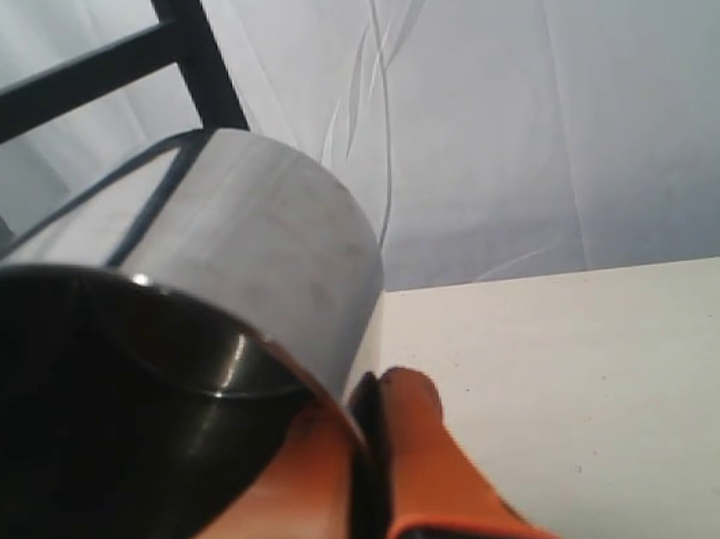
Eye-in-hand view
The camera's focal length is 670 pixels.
Question: please estimate depth for the surface at (x=719, y=398)
Answer: Maybe 41.4 cm.

Question: please estimate depth for the surface at (x=284, y=3)
Answer: Maybe 58.1 cm.

Question: please estimate depth for the surface at (x=69, y=152)
Answer: Maybe 75.0 cm.

Question: please estimate depth for the surface at (x=598, y=295)
Answer: Maybe 52.1 cm.

Question: please estimate depth for the surface at (x=143, y=325)
Answer: Maybe 15.5 cm.

